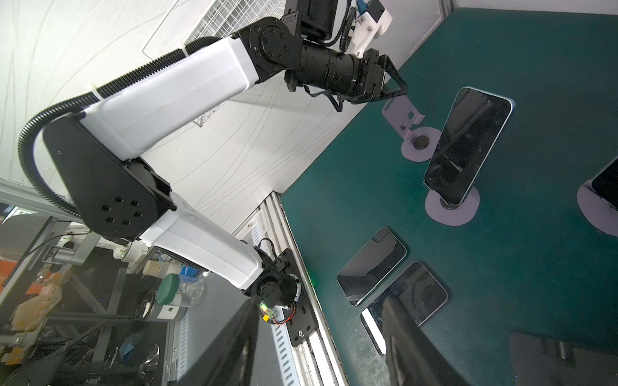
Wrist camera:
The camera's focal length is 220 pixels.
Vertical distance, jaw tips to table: 33.2 centimeters
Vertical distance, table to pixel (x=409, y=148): 0.0 centimeters
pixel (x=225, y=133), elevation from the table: 23.3 centimeters
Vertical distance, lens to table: 41.8 centimeters
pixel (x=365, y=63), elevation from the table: 22.6 centimeters
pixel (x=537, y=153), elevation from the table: 0.0 centimeters
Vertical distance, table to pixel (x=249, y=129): 19.5 centimeters
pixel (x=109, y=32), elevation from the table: 49.3 centimeters
